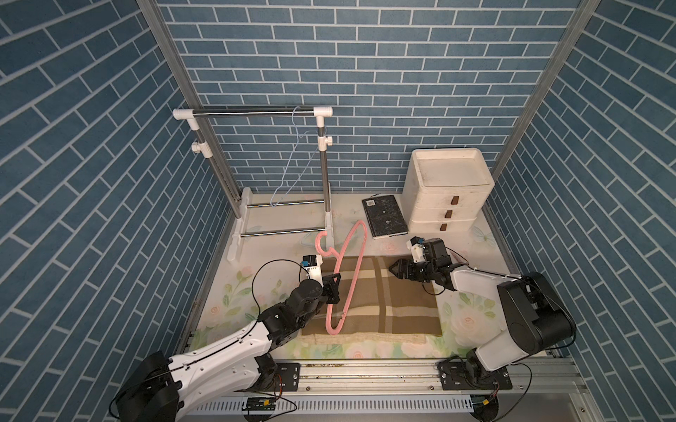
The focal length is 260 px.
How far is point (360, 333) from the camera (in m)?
0.811
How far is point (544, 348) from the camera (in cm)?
45.6
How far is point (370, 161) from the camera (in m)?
1.128
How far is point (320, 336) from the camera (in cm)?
80.9
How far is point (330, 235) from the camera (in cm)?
102.9
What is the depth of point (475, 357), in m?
0.660
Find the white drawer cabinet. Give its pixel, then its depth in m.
(446, 189), 0.904 m
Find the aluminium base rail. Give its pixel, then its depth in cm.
(315, 391), 73.4 cm
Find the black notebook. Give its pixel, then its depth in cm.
(385, 217), 111.2 cm
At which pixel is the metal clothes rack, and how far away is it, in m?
(241, 203), 1.142 m
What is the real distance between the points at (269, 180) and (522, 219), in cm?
108.0
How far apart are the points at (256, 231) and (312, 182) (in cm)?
33.8
